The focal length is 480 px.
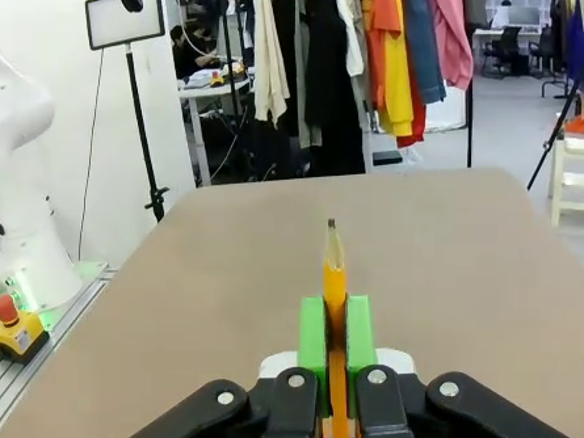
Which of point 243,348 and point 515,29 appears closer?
point 243,348

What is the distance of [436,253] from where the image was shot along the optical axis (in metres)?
0.576

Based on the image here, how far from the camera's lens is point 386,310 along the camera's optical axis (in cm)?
48.7

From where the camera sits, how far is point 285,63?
1879mm

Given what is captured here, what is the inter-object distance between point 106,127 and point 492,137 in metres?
3.268

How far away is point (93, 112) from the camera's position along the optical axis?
1.646 m

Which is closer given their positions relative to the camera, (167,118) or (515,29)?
(167,118)

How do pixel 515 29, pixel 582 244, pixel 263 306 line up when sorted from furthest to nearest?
1. pixel 515 29
2. pixel 582 244
3. pixel 263 306

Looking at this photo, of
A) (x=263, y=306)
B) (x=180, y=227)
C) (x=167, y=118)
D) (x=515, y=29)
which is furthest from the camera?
(x=515, y=29)

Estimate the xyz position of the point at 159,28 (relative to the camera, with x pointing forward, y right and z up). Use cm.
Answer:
(99.4, -30.7, 42.7)

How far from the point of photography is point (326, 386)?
120 millimetres

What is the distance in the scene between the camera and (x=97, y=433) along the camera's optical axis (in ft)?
1.209

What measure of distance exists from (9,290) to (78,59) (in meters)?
1.083

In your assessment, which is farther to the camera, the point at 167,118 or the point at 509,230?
the point at 167,118

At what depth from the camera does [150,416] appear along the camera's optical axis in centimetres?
38.7

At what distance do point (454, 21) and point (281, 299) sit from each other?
1515mm

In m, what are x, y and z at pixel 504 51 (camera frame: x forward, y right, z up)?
(5.166, 2.583, 2.040)

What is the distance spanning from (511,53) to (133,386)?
5921 mm

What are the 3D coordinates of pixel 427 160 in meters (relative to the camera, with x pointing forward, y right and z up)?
(3.508, 1.027, 0.442)

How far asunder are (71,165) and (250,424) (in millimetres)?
1765

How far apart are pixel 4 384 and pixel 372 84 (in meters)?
1.571

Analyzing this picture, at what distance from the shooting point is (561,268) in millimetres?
497

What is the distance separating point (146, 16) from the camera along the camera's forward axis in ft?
3.225
